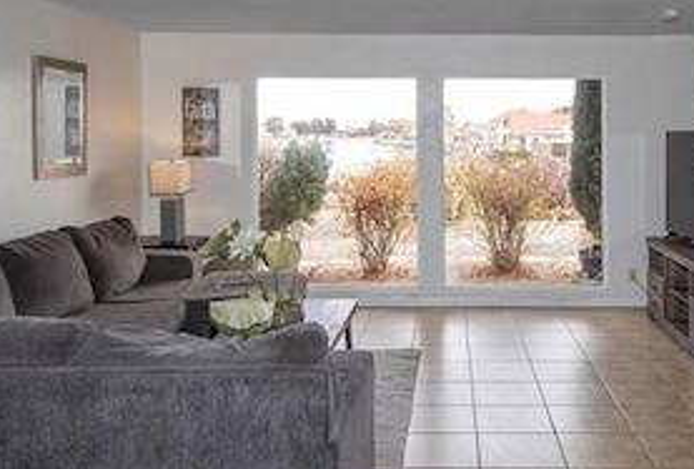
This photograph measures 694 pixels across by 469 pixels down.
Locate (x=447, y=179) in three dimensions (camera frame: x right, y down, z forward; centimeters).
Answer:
(85, -47, 767)

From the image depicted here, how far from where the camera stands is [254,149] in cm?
787

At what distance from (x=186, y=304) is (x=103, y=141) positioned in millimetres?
2151

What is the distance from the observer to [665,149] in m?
7.28

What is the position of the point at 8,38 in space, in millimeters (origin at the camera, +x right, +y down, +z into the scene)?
(-1954, -1159, 5539)

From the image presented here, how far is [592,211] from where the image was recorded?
7.63 metres

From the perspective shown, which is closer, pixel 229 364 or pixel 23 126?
pixel 229 364

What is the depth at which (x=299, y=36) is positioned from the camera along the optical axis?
25.1 ft

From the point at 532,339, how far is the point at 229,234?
241 centimetres

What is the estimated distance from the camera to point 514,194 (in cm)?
766

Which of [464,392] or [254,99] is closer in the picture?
[464,392]

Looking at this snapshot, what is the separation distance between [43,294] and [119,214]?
2.42 m

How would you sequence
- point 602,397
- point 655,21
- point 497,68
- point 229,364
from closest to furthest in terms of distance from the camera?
point 229,364 → point 602,397 → point 655,21 → point 497,68

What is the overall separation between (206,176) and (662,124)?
3.89 m

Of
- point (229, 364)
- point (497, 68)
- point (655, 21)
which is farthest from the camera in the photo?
point (497, 68)

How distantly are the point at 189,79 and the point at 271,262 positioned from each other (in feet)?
14.5

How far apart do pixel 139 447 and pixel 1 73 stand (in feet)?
11.1

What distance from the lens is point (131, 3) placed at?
5.94m

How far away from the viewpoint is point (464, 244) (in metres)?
7.75

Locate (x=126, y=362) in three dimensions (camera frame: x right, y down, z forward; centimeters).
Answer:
(-63, 36, 285)

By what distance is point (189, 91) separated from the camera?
7.85 metres

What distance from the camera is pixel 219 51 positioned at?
306 inches
